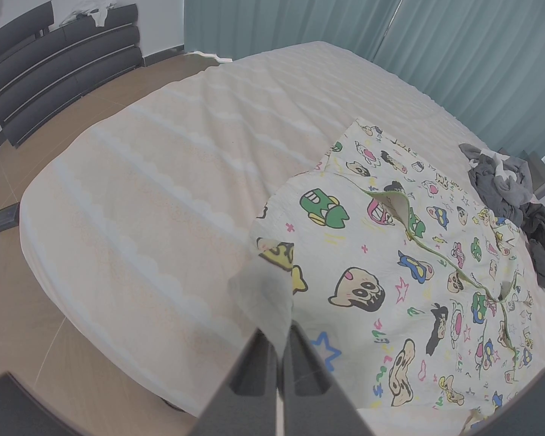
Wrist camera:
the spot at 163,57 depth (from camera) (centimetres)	133
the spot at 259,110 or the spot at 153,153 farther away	spot at 259,110
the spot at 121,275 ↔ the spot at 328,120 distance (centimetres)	39
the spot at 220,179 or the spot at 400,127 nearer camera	spot at 220,179
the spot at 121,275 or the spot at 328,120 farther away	spot at 328,120
